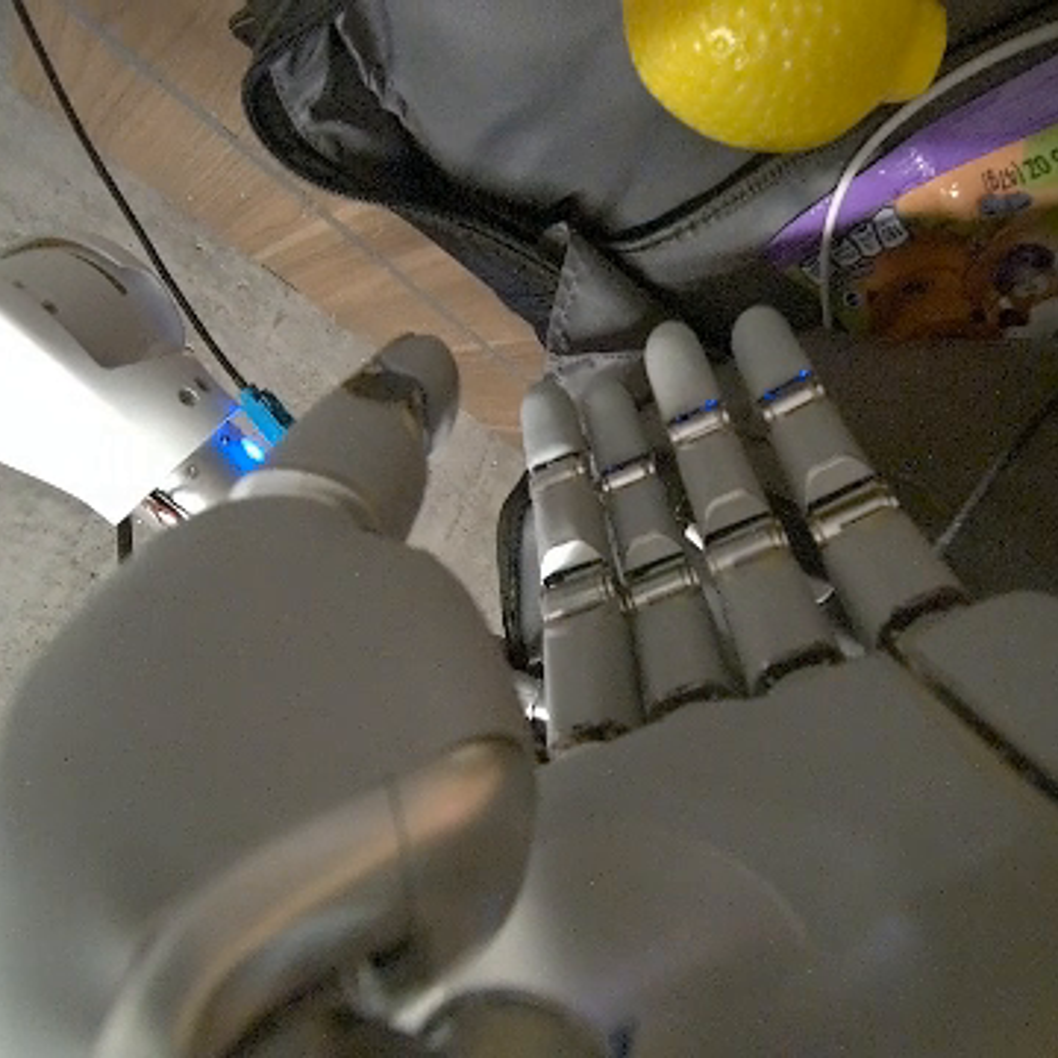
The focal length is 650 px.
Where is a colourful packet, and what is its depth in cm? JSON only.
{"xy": [1033, 221], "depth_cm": 22.4}
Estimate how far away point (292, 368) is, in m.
0.77
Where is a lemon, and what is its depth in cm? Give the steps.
Position in the image: (771, 72)
Edge pixels: (642, 76), (930, 76)
Apparent size = 930 - 642 = 288 px
Physical size ≈ 8.0 cm
Depth = focal length × physical size / apparent size = 650 × 8.0 / 288 = 18.1 cm
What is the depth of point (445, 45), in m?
0.24
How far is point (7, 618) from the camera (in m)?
0.64
